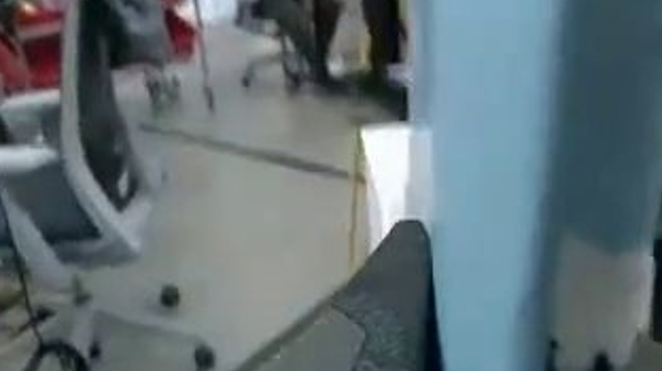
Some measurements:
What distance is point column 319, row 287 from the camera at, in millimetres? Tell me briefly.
The z-distance from the camera to point column 319, row 287 is 2461 millimetres.
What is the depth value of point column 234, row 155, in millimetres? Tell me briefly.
The distance from the camera to point column 234, row 155 is 3714 millimetres.
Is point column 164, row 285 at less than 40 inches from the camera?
No
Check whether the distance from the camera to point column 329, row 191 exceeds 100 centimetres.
Yes
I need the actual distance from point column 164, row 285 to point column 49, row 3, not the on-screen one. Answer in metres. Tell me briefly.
Point column 49, row 3 lies at a distance from point column 164, row 285 of about 1.995 metres.
